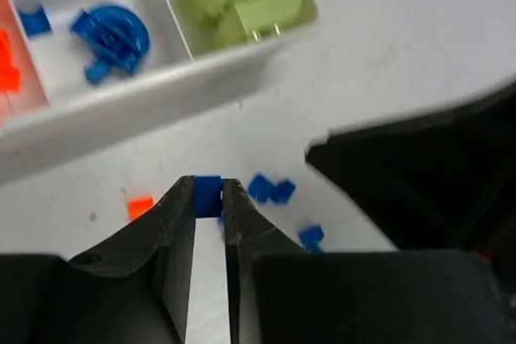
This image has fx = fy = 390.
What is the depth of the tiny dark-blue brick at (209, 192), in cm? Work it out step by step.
True size ≈ 1.4 cm
Edge pixels: (209, 176), (209, 217)
Size in pixels = 217 - 176 = 41 px
Distance from the camera = focal length × true size / size in pixels = 390 × 1.4 / 41 = 13.3 cm
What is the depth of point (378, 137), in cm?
16.9
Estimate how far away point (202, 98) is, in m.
0.285
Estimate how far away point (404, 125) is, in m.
0.163
